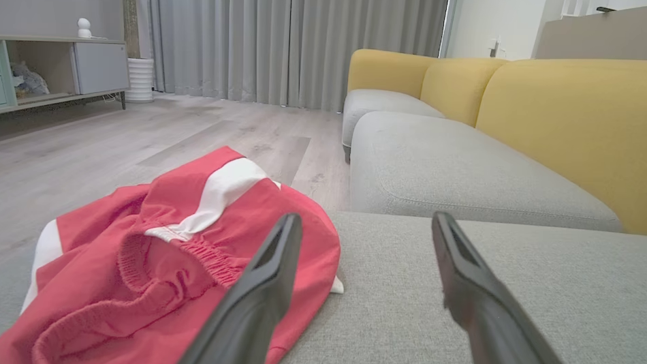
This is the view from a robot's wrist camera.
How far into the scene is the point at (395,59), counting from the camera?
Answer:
About 108.0 in
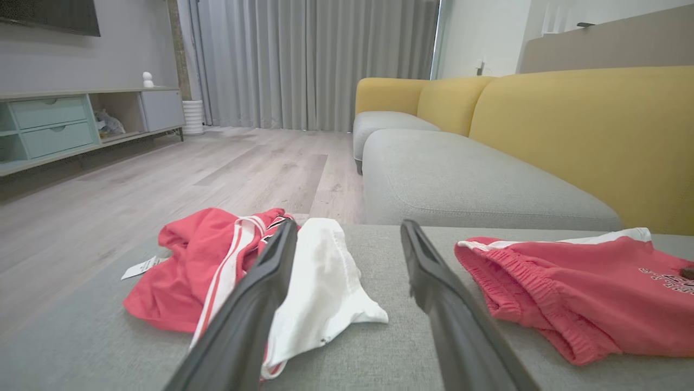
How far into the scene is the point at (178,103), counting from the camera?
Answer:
About 96.1 in
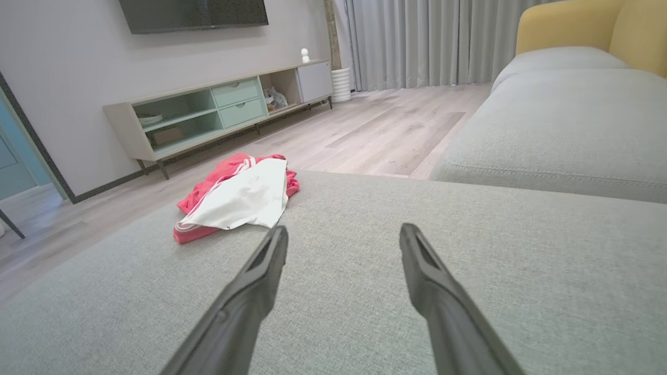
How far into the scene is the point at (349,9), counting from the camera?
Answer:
About 145.7 in
